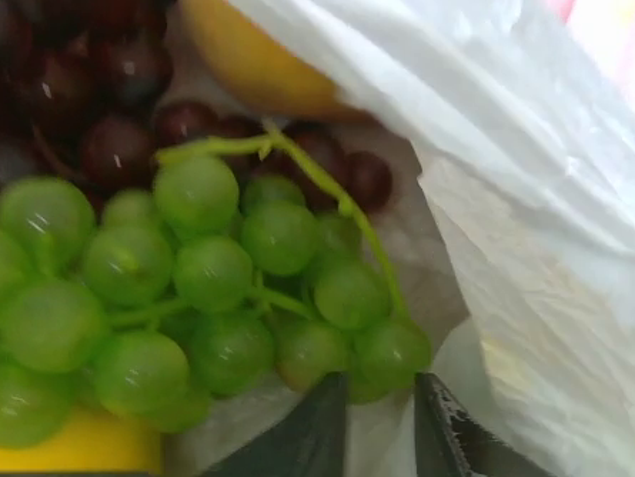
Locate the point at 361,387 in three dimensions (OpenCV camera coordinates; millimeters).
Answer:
(11, 37, 151)

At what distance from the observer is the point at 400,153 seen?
19.6 centimetres

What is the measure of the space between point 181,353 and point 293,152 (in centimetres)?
6.1

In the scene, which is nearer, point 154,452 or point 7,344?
point 7,344

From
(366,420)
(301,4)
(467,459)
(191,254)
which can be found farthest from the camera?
(366,420)

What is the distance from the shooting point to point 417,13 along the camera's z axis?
0.120 m

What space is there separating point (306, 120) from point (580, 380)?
0.338 feet

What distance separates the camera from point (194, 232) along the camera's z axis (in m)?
0.145

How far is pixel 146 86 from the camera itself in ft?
0.587

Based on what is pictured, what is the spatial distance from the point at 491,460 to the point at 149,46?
0.477 feet

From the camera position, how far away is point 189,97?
7.41 inches

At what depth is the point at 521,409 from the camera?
0.441 feet

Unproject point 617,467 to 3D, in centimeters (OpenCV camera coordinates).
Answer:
(6.5, 5.0, 12.4)

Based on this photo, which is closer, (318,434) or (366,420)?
(318,434)

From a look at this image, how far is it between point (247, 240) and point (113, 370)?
0.041 metres

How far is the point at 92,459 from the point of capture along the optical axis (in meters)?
0.141

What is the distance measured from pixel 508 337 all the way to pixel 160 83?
0.388 ft

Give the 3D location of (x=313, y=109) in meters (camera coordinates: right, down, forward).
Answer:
(-0.001, -0.035, 0.176)

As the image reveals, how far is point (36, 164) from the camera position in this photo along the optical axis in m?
0.167

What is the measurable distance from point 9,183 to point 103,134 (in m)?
0.026

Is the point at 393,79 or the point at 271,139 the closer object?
the point at 393,79

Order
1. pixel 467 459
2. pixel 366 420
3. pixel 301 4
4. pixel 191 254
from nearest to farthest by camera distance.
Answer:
pixel 467 459 < pixel 301 4 < pixel 191 254 < pixel 366 420

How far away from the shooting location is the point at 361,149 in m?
0.191
